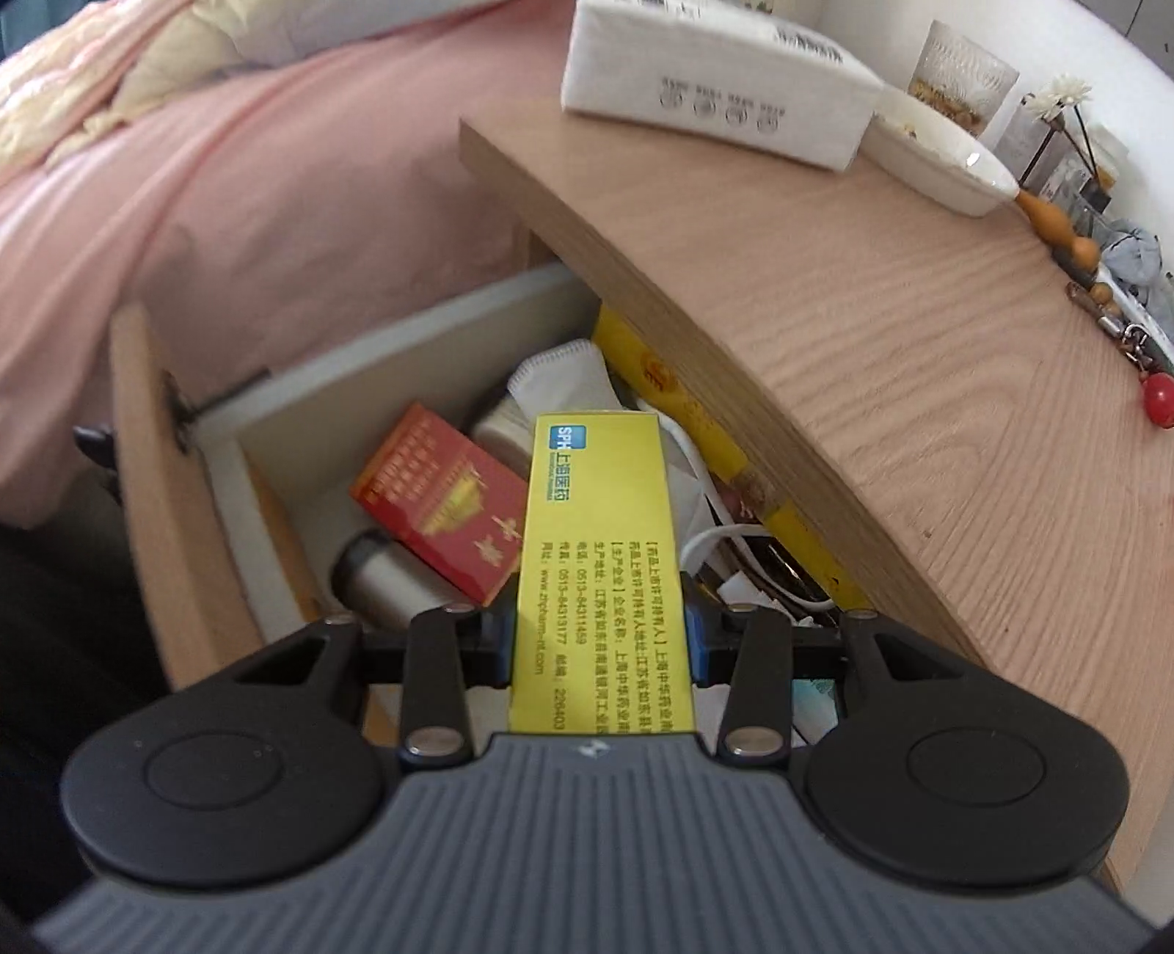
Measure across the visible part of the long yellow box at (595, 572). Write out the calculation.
True span ≈ 3.5 cm
Endpoints: (520, 573), (678, 571)
Span in pixels = √((678 − 520)² + (573 − 571)²) = 158 px
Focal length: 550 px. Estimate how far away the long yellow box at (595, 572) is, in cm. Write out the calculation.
Distance = focal length × true span ÷ span in pixels = 550 × 3.5 ÷ 158 = 12.2 cm
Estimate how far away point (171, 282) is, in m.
0.217
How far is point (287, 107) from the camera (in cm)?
23.1
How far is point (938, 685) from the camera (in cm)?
6.2
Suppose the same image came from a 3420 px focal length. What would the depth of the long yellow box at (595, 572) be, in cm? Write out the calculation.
Distance = focal length × true span ÷ span in pixels = 3420 × 3.5 ÷ 158 = 75.8 cm
